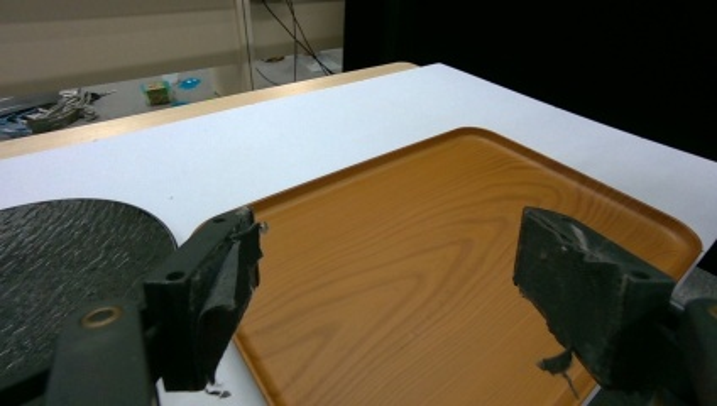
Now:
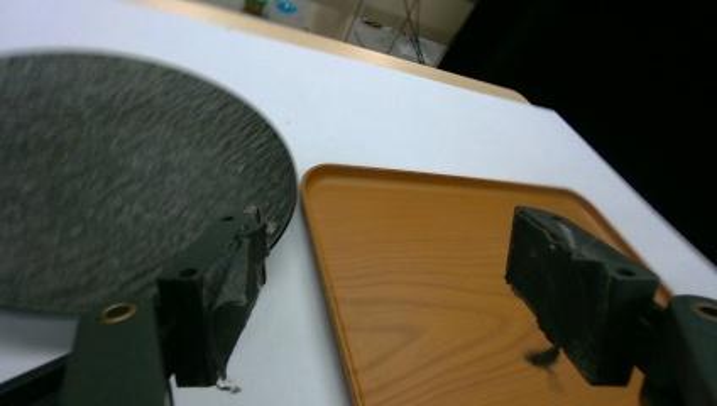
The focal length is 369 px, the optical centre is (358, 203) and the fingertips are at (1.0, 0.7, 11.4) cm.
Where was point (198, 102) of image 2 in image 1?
[69, 222]
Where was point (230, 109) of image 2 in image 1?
[102, 213]
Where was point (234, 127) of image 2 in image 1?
[110, 229]
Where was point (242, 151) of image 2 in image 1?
[124, 246]
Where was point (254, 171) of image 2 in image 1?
[141, 259]
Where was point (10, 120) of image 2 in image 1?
out of view
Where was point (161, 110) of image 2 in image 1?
[34, 246]
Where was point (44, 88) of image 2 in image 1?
out of view
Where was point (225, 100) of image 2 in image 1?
[95, 207]
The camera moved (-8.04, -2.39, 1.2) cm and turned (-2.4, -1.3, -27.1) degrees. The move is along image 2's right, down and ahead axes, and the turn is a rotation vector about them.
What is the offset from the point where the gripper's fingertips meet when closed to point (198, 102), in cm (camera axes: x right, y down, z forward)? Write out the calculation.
Match in image 1: (69, 222)
Lens distortion: small
Without the rotation = (69, 222) rotated by (2.4, 1.3, 27.1) degrees = (106, 77)
Shift in x = 106 - 198 = -92 px
Pixels from centre = 106 - 358 = -252 px
Depth = (focal length * move right - pixels from centre * move ahead) / shift = (369 * (-8.04) - (-252) * 1.2) / (-92) = (-2966.76 - (-302.4)) / (-92) = -2664.36 / (-92) = 29.0 cm
Right of the camera = (x - centre x) * depth / focal length = (198 - 358) * 29.0 / 369 = -12.6 cm
Down from the camera = (y - centre y) * depth / focal length = (102 - 203) * 29.0 / 369 = -7.9 cm
Offset = (right, down, depth) - fingertips = (-12.6, -7.9, 29.0) - (1.0, 0.7, 11.4) = (-13.6, -8.6, 17.6) cm
Between the fingers? no
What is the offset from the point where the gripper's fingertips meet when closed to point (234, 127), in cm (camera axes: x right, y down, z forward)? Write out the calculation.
Match in image 1: (110, 229)
Lens distortion: small
Without the rotation = (110, 229) rotated by (2.4, 1.3, 27.1) degrees = (139, 101)
Shift in x = 139 - 234 = -95 px
Pixels from centre = 139 - 358 = -219 px
Depth = (focal length * move right - pixels from centre * move ahead) / shift = (369 * (-8.04) - (-219) * 1.2) / (-95) = (-2966.76 - (-262.8)) / (-95) = -2703.96 / (-95) = 28.5 cm
Right of the camera = (x - centre x) * depth / focal length = (234 - 358) * 28.5 / 369 = -9.6 cm
Down from the camera = (y - centre y) * depth / focal length = (127 - 203) * 28.5 / 369 = -5.9 cm
Offset = (right, down, depth) - fingertips = (-9.6, -5.9, 28.5) - (1.0, 0.7, 11.4) = (-10.6, -6.6, 17.1) cm
Between the fingers? no
